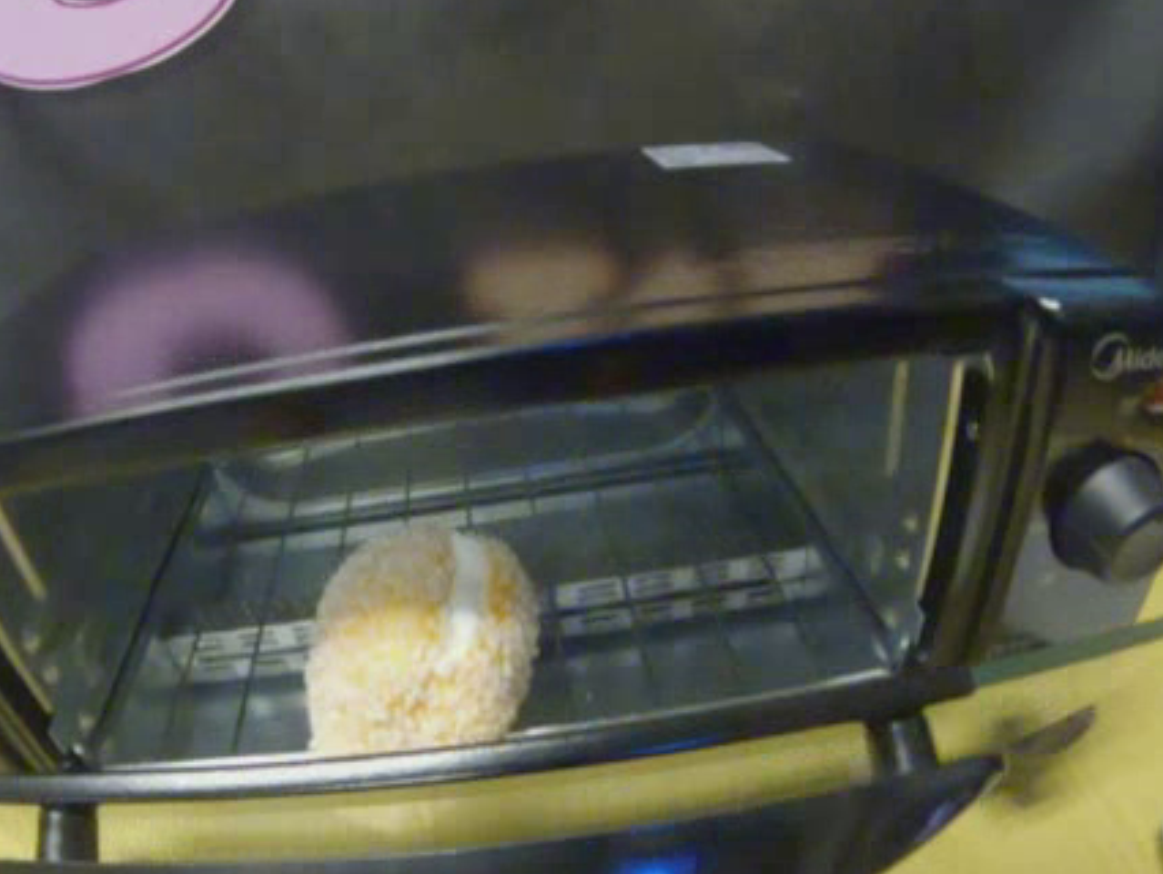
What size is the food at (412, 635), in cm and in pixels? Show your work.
Real size ≈ 5.5 cm
Opposite edges: (310, 641), (539, 629)
Size in the image = √((539 - 310)² + (641 - 629)²) = 229 px
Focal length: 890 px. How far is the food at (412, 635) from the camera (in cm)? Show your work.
Distance = focal length × real size / size in the image = 890 × 5.5 / 229 = 21.4 cm
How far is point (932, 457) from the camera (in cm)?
19.6
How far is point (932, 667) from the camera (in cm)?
21.7
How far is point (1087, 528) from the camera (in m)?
0.176
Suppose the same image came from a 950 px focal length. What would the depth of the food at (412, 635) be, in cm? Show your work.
Distance = focal length × real size / size in the image = 950 × 5.5 / 229 = 22.8 cm
